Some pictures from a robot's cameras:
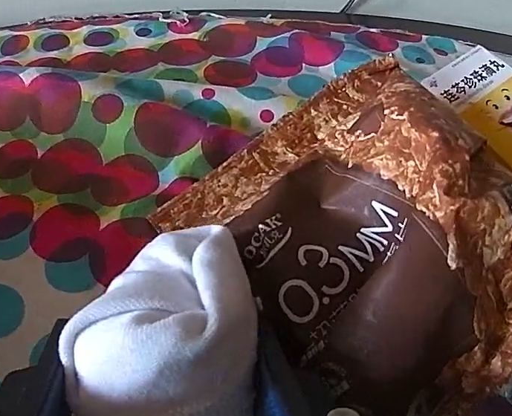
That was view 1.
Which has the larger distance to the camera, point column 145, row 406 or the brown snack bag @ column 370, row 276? brown snack bag @ column 370, row 276
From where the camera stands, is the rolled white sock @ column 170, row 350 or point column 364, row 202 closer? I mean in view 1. rolled white sock @ column 170, row 350
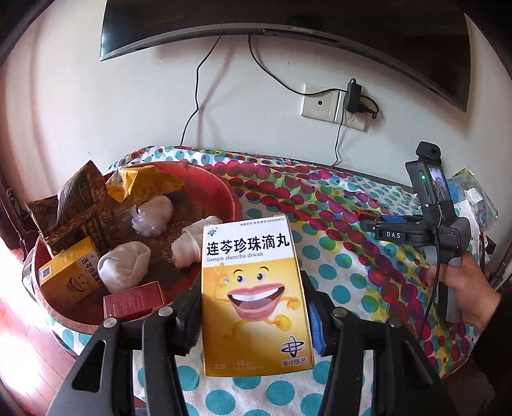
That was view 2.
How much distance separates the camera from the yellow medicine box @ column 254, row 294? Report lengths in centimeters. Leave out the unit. 9.1
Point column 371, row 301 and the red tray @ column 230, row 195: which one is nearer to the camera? point column 371, row 301
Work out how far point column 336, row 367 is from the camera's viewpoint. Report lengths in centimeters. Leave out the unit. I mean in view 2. 4.4
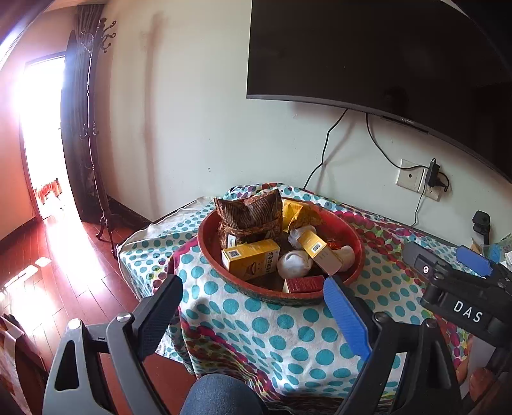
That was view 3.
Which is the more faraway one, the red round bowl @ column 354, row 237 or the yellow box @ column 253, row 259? red round bowl
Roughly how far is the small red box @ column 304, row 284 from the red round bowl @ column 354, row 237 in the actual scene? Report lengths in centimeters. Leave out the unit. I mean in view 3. 18.8
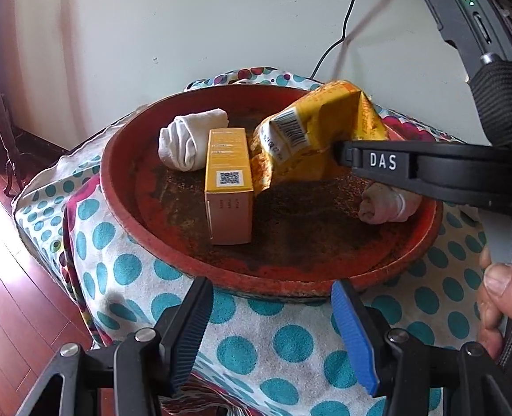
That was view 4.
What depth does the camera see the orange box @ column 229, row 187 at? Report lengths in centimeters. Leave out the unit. 16.6
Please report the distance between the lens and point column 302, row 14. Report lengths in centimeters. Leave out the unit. 43.4
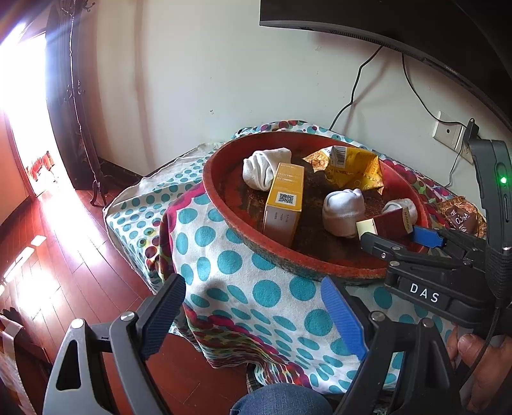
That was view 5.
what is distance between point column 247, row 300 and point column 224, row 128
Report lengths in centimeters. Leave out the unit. 67.1
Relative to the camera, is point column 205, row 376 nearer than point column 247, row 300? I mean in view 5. No.
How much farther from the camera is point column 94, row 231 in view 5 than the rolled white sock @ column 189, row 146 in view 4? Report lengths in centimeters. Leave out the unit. 72.2
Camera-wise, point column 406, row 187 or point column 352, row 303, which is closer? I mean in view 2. point column 352, row 303
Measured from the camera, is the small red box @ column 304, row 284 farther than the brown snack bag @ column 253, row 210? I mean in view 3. No.
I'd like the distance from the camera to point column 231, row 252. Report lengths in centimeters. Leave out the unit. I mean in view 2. 10.6
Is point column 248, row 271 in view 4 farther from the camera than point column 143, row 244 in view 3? No.
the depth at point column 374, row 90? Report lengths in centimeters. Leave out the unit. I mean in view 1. 15.8
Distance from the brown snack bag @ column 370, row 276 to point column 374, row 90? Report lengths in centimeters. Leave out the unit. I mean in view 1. 7.1
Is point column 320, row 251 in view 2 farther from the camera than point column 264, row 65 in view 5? No.
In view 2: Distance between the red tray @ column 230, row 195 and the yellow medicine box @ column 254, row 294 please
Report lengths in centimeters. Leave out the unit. 19.0
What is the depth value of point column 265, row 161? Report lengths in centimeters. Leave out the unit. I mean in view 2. 45.4
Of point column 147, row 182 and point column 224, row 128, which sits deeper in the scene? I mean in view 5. point column 224, row 128
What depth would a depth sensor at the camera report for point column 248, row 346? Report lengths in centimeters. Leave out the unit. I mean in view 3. 27.6
